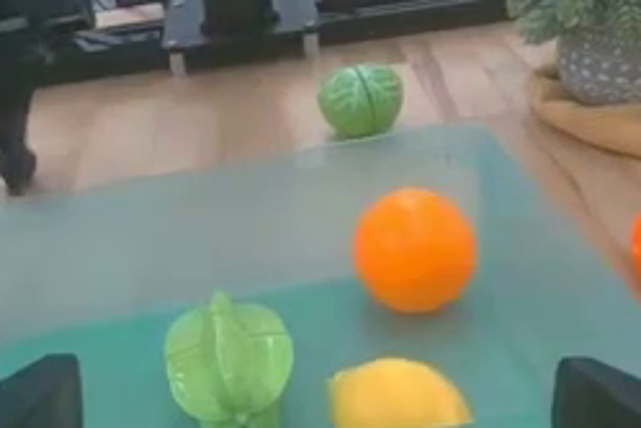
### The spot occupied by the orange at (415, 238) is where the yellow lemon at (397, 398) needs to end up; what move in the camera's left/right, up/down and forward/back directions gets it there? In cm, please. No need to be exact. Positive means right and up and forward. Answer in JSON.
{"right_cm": 2, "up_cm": 6, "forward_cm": 6}

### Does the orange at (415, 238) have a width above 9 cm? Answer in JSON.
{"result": false}

